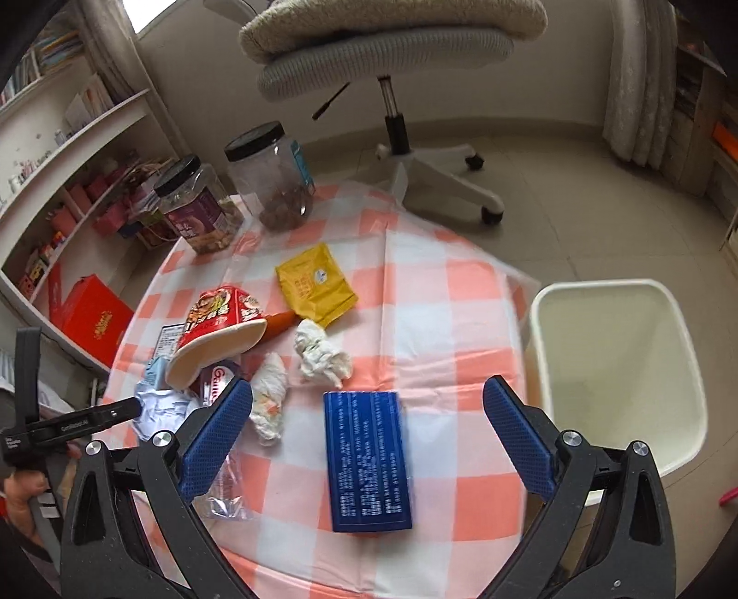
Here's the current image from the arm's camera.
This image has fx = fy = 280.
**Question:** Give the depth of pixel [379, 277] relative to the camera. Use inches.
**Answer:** 12.6 inches

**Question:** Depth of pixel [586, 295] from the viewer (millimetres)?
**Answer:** 247 millimetres

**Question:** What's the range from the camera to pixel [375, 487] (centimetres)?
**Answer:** 16.1 centimetres

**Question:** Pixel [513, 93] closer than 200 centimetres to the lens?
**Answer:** yes

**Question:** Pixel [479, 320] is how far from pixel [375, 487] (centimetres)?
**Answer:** 17.8 centimetres

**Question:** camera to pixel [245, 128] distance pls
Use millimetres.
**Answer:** 1025 millimetres

